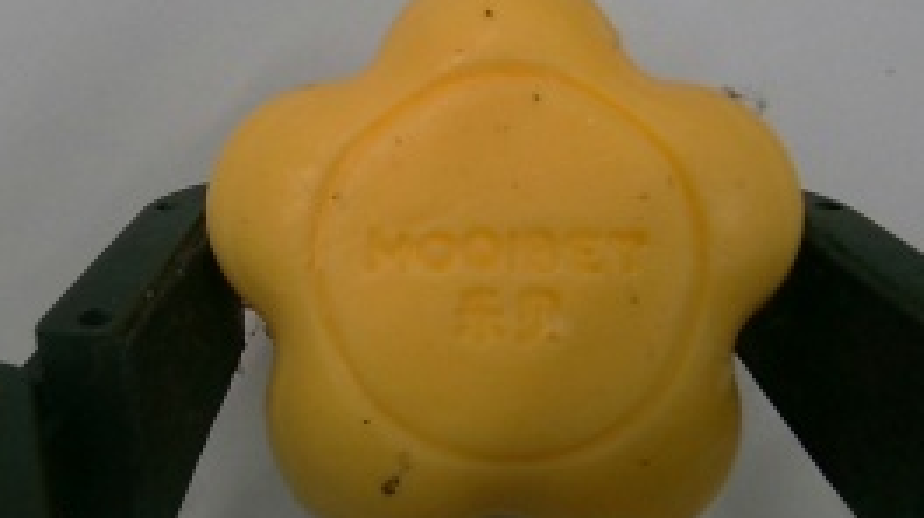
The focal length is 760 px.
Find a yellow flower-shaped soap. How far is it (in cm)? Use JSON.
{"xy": [505, 215], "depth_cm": 6.9}
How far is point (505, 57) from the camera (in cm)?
7.0
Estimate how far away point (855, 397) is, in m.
0.08
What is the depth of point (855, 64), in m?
0.13
